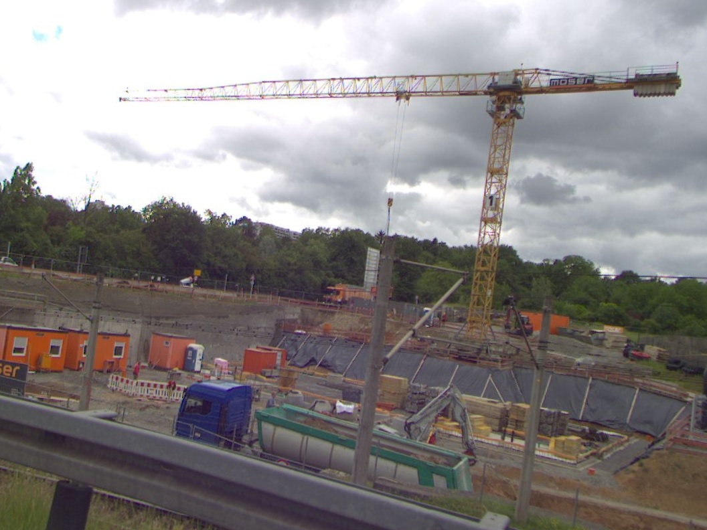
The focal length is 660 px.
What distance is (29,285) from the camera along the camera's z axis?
174 feet

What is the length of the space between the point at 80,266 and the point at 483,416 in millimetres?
49616

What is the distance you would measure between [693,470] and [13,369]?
35839 millimetres

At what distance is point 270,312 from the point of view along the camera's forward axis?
77.0 metres

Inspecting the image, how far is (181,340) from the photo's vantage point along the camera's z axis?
5572cm

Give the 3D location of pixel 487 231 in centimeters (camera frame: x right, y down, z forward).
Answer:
(1347, -318, 7086)

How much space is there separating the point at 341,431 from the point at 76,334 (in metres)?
27.4

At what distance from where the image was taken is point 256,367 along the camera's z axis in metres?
62.6

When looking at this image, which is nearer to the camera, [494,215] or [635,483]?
[635,483]

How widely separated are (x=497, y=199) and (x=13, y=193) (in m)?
54.0

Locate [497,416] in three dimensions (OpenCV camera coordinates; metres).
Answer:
(10.18, 10.65, 49.56)

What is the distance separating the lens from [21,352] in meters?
42.9

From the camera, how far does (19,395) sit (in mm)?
32272

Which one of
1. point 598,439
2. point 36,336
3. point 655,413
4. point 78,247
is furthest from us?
point 78,247

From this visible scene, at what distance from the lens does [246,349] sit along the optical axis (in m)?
63.4

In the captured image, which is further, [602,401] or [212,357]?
[212,357]

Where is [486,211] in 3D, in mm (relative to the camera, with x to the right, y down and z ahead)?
(13342, -5165, 70977)

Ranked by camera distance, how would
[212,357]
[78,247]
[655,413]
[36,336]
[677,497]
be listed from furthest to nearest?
[78,247] → [212,357] → [655,413] → [36,336] → [677,497]

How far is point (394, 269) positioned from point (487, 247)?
2496 inches

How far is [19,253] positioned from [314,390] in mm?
36408

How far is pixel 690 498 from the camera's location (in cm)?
3570

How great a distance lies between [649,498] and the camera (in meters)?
35.7

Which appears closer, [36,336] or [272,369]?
[36,336]
